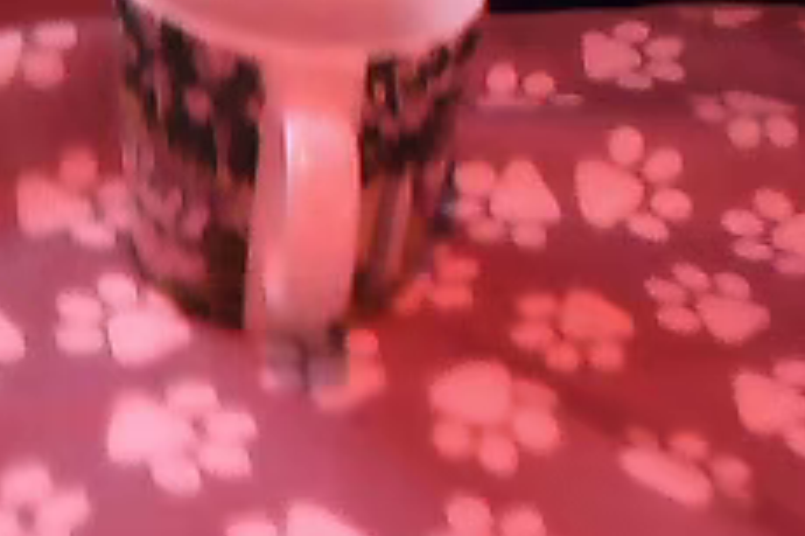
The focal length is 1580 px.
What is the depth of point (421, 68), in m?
0.33
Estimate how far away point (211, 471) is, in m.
0.33
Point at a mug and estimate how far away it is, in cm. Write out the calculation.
Pixel: (260, 103)
Endpoints: (124, 73), (452, 142)
Size in the image = sqrt((452 - 124)**2 + (142 - 73)**2) = 335 px
Actual size ~ 7.3 cm
Depth = focal length * actual size / size in the image = 1580 * 7.3 / 335 = 34.4 cm
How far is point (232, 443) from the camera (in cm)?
33.5
